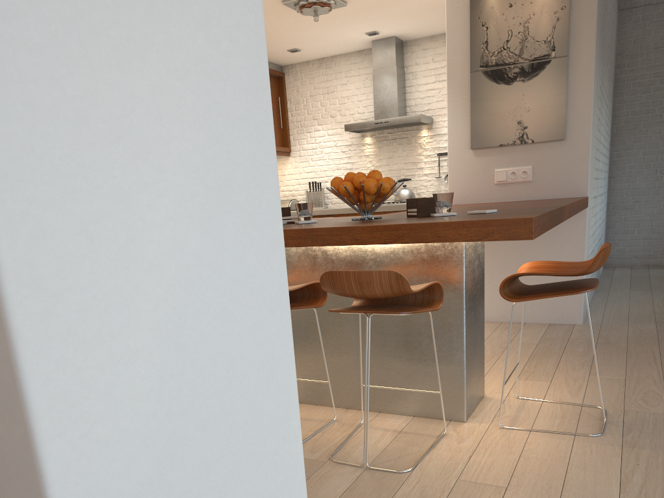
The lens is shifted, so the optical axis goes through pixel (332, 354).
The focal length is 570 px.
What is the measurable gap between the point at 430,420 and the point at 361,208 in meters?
1.04

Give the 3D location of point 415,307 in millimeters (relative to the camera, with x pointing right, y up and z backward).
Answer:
(329, 183, -2214)

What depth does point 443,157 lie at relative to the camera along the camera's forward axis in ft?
22.9

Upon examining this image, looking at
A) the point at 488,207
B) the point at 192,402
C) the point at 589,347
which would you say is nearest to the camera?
the point at 192,402

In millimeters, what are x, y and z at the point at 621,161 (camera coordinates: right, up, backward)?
(3407, 2274, -6652)

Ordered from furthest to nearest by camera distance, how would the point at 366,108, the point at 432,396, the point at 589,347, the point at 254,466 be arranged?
the point at 366,108 > the point at 589,347 > the point at 432,396 > the point at 254,466

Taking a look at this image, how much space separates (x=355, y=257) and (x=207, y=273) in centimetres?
196

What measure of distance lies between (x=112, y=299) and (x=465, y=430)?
83.6 inches

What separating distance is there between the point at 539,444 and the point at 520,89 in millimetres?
2806

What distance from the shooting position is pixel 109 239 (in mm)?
563

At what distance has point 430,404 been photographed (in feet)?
8.63

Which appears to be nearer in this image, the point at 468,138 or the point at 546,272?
the point at 546,272

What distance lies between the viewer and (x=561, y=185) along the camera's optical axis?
4017mm

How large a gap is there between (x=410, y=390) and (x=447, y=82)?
2.81 metres

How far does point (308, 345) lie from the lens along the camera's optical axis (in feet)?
9.35

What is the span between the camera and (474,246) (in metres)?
2.52

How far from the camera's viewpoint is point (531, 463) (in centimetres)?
215

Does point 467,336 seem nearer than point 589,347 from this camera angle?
Yes

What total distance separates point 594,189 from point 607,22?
57.9 inches

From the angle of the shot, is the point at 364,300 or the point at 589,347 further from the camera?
the point at 589,347

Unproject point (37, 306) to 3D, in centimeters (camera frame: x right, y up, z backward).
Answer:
(-26, 4, -50)

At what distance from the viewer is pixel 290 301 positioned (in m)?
2.59

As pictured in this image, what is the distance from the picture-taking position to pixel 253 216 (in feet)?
2.54
